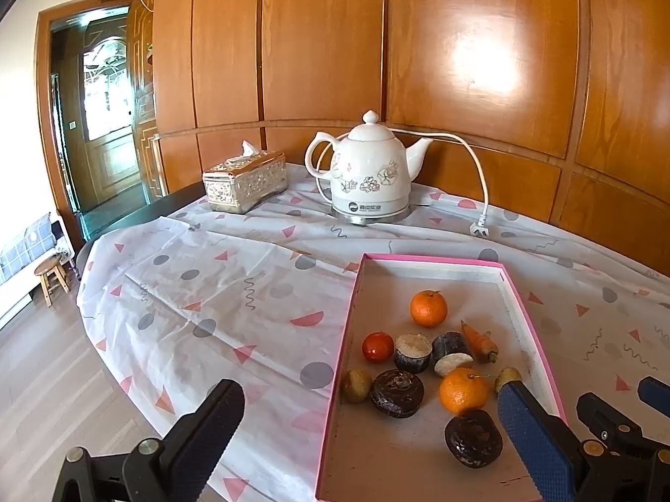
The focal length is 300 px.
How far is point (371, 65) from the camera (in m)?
0.513
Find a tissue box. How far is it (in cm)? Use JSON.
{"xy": [247, 182], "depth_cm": 57.2}
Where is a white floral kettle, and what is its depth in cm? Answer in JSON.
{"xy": [367, 169], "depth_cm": 48.0}
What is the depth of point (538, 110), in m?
0.416
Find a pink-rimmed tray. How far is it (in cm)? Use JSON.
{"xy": [437, 264], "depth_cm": 38.7}
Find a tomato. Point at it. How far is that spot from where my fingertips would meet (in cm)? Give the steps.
Where the fingertips would meet: at (369, 371), depth ≈ 13.1 cm
Tomato: at (377, 347), depth ≈ 27.1 cm
Forward = object depth − fingertip depth = 27.1 − 13.1 = 14.0 cm
Right of the fingertips ≈ 0.7 cm
Down from the fingertips ≈ 1.5 cm
Distance = √(forward² + right² + down²) = √(14.0² + 0.7² + 1.5²) = 14.1 cm
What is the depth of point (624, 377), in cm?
26.2
